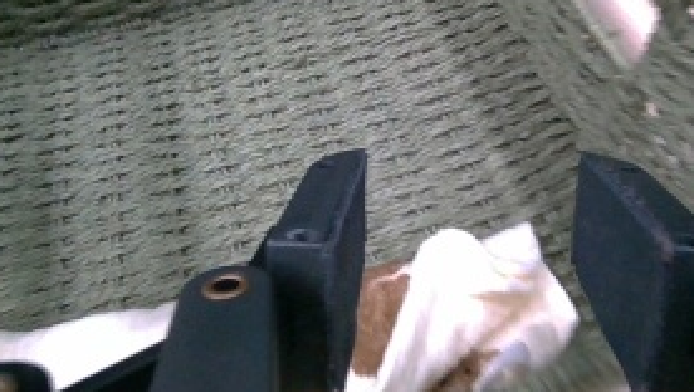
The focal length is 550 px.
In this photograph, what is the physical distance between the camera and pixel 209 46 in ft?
0.996

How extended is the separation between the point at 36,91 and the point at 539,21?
0.259m

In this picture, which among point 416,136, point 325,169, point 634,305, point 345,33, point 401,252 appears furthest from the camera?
point 345,33

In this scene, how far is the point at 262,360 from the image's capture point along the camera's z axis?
2.32 inches

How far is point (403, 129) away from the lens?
0.264m

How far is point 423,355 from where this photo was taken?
0.631 ft

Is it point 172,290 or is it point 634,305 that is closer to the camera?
point 634,305

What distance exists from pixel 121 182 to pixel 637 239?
0.243 m

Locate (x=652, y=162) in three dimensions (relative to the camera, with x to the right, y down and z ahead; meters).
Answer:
(0.114, -0.012, 0.191)

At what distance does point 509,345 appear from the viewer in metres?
0.196

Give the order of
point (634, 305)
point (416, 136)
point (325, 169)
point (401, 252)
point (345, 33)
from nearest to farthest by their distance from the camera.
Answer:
1. point (634, 305)
2. point (325, 169)
3. point (401, 252)
4. point (416, 136)
5. point (345, 33)

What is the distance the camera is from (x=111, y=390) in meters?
0.069

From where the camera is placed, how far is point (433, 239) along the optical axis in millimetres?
211

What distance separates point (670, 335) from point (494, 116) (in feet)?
0.658

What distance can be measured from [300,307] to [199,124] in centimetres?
22.0

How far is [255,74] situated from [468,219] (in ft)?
0.451

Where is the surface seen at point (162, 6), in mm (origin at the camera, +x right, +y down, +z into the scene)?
(-101, -106, 310)

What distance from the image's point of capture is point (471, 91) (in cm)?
26.9

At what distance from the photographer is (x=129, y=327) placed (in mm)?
219

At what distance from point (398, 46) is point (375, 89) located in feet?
0.102

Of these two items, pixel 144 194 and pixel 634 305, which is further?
pixel 144 194

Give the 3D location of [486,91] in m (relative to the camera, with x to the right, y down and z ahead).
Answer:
(0.071, -0.053, 0.267)

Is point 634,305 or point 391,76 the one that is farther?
point 391,76
